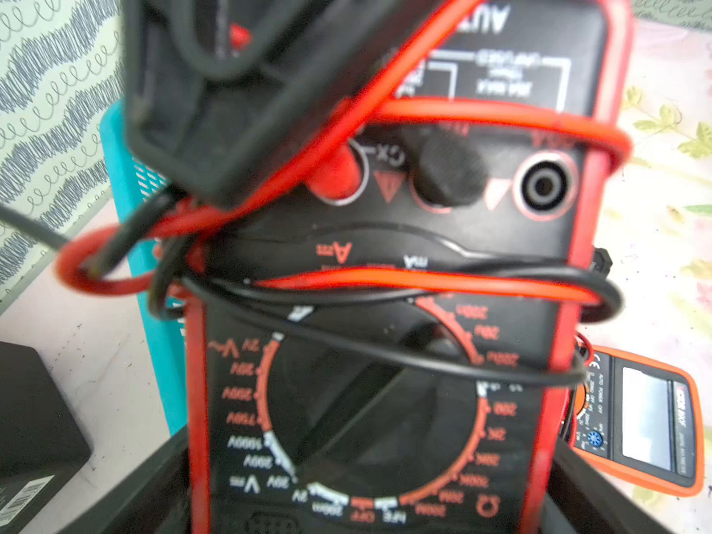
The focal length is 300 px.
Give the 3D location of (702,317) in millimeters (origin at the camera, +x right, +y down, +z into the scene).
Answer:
(313, 43, 265)

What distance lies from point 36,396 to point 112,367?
0.178ft

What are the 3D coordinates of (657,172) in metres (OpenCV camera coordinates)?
(0.331, -0.097, 0.319)

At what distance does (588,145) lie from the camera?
5.2 cm

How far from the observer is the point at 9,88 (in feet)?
1.010

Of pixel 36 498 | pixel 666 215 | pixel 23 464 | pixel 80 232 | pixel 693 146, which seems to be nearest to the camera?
pixel 23 464

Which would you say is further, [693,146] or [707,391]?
[693,146]

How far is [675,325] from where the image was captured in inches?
10.45

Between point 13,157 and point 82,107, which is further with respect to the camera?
point 82,107

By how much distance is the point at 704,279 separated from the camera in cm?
27.6

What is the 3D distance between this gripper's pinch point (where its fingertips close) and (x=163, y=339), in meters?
0.171

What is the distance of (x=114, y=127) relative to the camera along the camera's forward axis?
0.949ft

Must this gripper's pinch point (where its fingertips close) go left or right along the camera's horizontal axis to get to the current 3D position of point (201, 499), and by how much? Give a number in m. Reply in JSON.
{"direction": "left", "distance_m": 0.037}

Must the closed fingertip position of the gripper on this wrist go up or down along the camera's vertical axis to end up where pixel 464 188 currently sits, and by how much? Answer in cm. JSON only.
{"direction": "up", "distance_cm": 6.1}

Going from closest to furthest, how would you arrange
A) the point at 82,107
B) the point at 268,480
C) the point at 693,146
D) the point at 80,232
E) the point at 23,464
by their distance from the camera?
the point at 268,480 → the point at 23,464 → the point at 693,146 → the point at 82,107 → the point at 80,232

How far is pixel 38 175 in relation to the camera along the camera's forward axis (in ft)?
1.173

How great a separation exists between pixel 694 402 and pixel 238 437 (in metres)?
0.305

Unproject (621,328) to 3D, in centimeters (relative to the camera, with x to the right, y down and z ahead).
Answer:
(24.3, 5.2, 27.0)

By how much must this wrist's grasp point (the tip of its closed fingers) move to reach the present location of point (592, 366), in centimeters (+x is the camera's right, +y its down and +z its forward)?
(17.7, 2.2, 12.8)

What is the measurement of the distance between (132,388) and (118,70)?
360 mm

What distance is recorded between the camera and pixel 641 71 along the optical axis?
0.370 meters

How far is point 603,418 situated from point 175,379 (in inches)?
11.57

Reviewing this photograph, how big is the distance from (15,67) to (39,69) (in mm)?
18

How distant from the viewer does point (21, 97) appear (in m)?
0.318

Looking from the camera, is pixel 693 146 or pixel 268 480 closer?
pixel 268 480

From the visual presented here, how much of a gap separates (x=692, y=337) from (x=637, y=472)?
0.144 metres

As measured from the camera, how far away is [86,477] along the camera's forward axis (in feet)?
0.920
